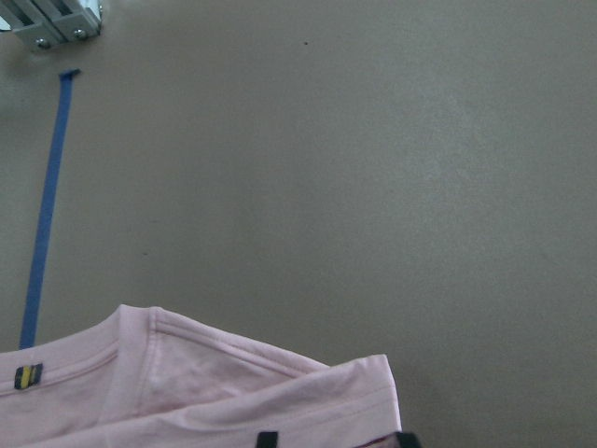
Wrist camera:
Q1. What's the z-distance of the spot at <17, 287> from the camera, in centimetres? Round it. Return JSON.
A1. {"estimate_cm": 27}

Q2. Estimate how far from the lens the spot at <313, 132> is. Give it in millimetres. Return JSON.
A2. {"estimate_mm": 274}

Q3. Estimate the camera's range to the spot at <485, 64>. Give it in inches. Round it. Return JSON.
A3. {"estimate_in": 11}

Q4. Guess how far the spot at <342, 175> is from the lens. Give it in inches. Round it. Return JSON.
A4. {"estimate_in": 10}

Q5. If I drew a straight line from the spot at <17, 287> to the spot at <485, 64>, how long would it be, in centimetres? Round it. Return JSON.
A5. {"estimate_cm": 33}

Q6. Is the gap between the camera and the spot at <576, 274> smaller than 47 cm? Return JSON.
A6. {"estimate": true}

